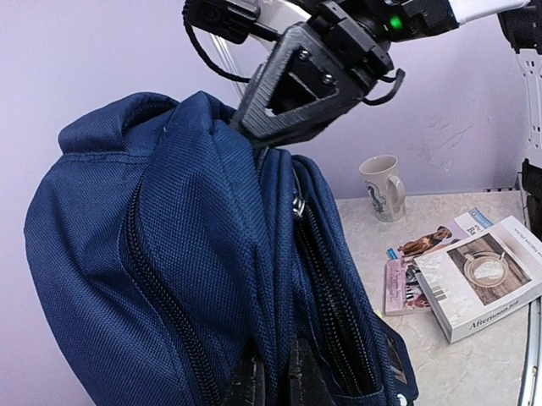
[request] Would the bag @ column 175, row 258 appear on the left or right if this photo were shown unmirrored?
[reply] left
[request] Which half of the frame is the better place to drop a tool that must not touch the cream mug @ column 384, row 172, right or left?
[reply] left
